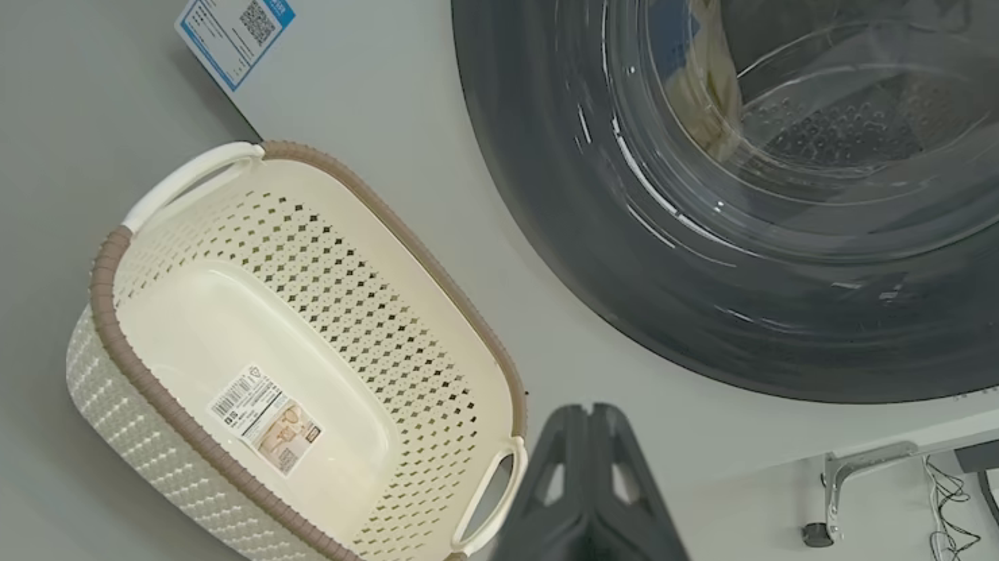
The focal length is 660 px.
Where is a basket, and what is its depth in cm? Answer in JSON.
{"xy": [127, 383], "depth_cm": 33.7}
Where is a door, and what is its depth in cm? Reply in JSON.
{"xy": [559, 193], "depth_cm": 46.0}
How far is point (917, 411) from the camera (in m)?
0.499
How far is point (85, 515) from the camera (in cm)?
40.9
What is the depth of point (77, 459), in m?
0.416
